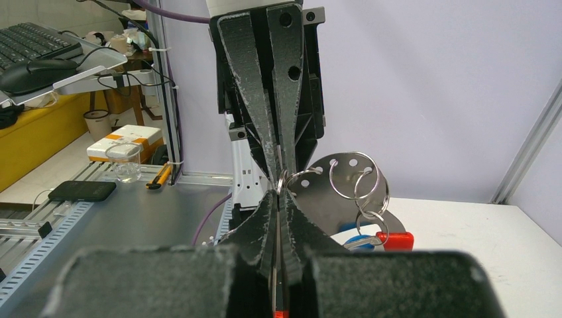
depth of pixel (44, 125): 2175 millimetres.
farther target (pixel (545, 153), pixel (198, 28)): Pixel (545, 153).
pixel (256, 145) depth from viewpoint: 180 millimetres.
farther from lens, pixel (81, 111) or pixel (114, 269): Pixel (81, 111).
